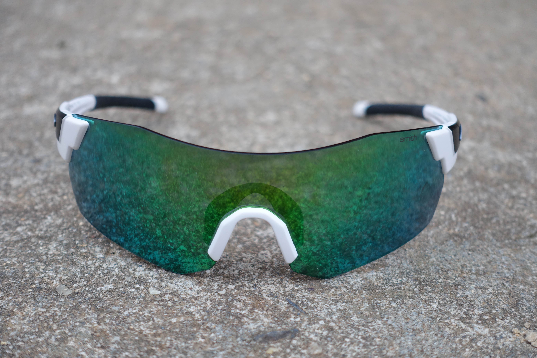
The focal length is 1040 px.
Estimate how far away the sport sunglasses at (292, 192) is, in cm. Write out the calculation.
Endpoints: (57, 149), (456, 159)
Real span ~ 15.2 cm
Span in pixels = sqrt((456 - 57)**2 + (159 - 149)**2) = 399 px
Depth = focal length * real span / span in pixels = 1040 * 15.2 / 399 = 39.6 cm
